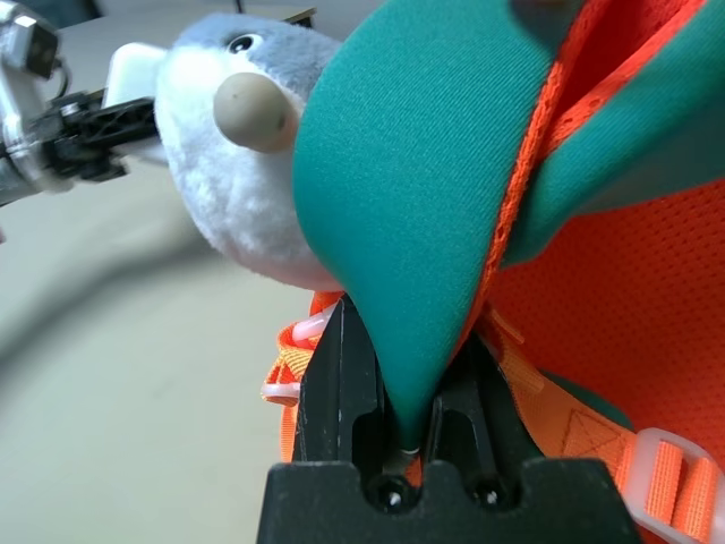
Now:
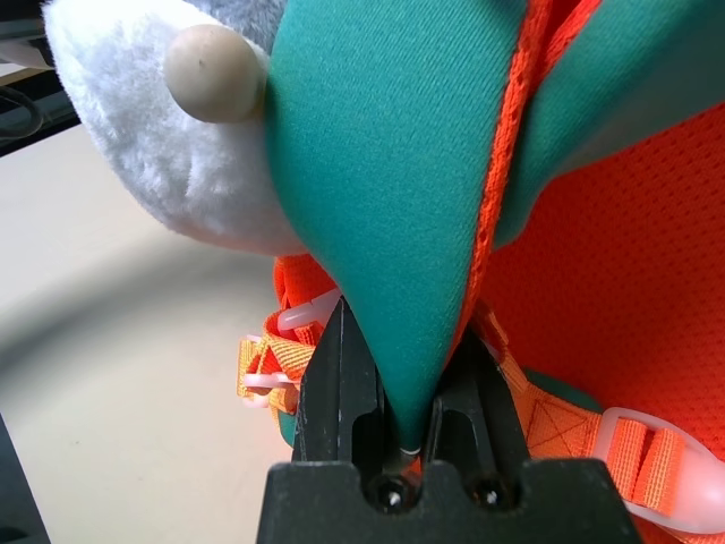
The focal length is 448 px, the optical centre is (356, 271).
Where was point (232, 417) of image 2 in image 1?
[175, 485]
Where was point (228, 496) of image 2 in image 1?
out of view
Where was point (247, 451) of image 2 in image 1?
[187, 520]
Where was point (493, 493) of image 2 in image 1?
on the gripper
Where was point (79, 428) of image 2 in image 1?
[21, 506]
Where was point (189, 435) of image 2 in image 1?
[132, 506]
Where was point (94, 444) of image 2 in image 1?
[35, 522]
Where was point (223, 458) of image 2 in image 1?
[164, 528]
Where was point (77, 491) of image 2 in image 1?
out of view
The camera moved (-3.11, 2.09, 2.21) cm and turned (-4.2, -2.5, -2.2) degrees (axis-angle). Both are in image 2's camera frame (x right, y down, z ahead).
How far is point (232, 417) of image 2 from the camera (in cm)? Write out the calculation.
Match in image 1: (175, 485)
Lens distortion: small
Without the rotation = (175, 485) rotated by (4.2, 2.5, 2.2) degrees = (195, 437)
Parallax in x = 195 − 232 = -37 px
Pixels from centre = 195 − 356 = -161 px
Depth = (focal length × move right − pixels from centre × move ahead) ÷ parallax = (448 × (-3.11) − (-161) × 2.21) ÷ (-37) = (-1393.28 − (-355.81)) ÷ (-37) = -1037.47 ÷ (-37) = 28.0 cm
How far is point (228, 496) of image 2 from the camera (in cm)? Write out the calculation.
Match in image 1: out of view, so can't triangulate
Depth ≈ 23.8 cm
